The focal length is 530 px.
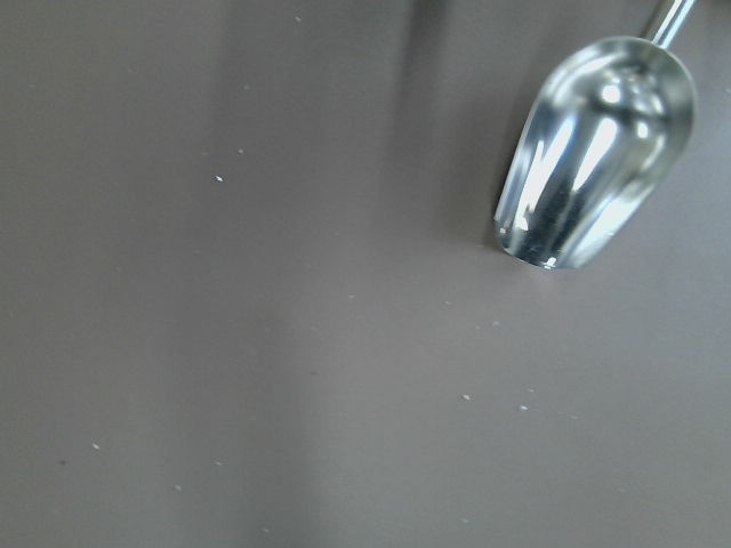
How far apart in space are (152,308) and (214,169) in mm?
103

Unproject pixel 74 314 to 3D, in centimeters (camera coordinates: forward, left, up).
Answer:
(35.5, 19.7, -2.8)

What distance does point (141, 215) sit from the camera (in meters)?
0.354

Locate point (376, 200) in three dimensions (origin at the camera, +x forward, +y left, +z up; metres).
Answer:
(0.359, -0.006, 0.049)

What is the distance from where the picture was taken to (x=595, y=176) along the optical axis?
1.114ft

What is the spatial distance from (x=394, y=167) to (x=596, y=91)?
0.440ft

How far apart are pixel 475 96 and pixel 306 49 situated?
118 millimetres

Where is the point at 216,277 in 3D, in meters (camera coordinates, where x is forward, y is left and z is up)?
(0.357, 0.102, -0.004)

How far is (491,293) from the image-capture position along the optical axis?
0.364 m

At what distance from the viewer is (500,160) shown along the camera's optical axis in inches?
14.18

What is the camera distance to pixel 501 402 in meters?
0.367

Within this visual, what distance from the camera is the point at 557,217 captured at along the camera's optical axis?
34.5 centimetres

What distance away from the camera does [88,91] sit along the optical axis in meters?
0.350

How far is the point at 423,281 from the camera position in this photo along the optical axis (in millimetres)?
362

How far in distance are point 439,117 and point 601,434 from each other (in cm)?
24.8

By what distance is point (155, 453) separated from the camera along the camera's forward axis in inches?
14.17

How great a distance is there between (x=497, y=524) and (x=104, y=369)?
29.1 centimetres
